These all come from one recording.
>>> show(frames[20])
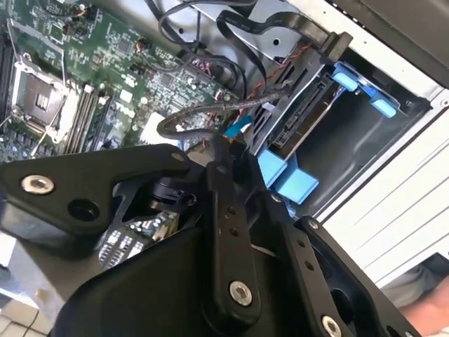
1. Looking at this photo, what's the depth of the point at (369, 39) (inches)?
approx. 6.0 inches
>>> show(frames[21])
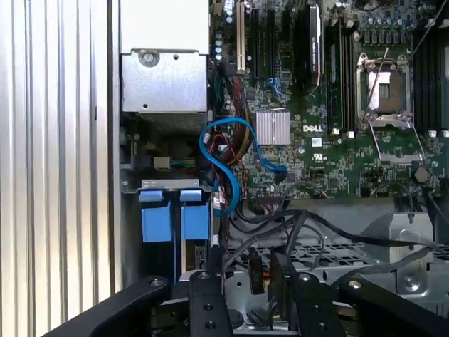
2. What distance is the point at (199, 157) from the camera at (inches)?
approx. 12.0 inches
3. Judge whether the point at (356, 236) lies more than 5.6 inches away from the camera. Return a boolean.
true
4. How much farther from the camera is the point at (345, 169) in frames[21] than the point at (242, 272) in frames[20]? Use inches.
12.0 inches
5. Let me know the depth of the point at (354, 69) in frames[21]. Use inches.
approx. 14.6 inches
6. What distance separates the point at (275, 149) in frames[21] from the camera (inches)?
approx. 14.4 inches
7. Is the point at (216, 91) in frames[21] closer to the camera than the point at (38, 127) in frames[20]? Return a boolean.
true
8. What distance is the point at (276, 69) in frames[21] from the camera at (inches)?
approx. 14.4 inches
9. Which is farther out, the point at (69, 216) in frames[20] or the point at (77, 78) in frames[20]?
the point at (77, 78) in frames[20]
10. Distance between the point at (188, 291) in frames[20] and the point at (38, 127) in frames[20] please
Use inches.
approx. 16.2 inches
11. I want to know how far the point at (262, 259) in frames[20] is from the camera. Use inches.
approx. 3.4 inches
